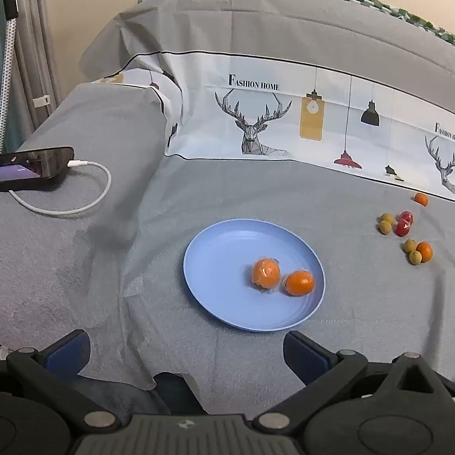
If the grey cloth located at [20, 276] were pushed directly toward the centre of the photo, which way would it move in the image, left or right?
Right

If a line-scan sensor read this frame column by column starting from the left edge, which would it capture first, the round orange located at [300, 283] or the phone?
The phone

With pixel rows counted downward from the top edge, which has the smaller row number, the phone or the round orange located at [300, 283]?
The phone

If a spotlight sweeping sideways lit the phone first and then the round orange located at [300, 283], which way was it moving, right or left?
Right

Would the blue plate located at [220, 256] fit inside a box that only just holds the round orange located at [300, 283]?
No

